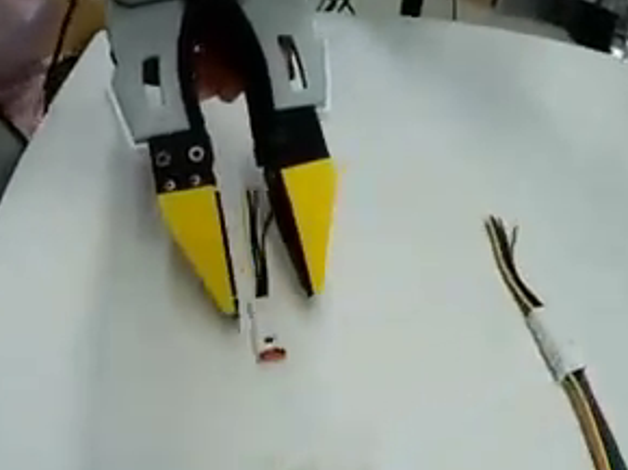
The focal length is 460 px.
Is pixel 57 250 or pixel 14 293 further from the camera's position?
pixel 57 250

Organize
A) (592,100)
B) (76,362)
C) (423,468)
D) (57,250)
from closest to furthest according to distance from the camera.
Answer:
1. (423,468)
2. (76,362)
3. (57,250)
4. (592,100)

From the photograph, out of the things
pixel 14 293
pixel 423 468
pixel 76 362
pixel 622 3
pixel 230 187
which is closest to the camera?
pixel 423 468

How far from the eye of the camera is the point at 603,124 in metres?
0.367

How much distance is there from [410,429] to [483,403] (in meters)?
0.031

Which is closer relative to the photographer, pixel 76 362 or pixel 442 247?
pixel 76 362

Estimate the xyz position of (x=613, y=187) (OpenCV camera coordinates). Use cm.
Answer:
(21.5, -4.0, 27.8)

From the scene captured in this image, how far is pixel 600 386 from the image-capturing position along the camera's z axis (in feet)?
0.514

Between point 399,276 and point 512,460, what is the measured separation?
0.092 m

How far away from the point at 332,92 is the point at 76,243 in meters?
0.218

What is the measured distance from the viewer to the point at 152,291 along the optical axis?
0.598 feet

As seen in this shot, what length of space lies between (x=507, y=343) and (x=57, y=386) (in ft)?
0.587

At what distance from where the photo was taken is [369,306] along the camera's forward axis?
0.183m

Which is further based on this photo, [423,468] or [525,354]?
[525,354]

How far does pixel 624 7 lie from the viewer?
3724 millimetres

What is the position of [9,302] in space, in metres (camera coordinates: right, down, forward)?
(-0.137, 0.026, 0.172)

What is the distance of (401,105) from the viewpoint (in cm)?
33.0

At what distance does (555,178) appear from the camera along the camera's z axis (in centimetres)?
27.5

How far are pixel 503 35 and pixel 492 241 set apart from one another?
0.477 meters

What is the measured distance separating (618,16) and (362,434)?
5.242 meters

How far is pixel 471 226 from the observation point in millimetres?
228

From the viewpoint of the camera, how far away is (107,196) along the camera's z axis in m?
0.230

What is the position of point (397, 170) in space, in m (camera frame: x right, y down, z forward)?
(0.048, -0.038, 0.260)
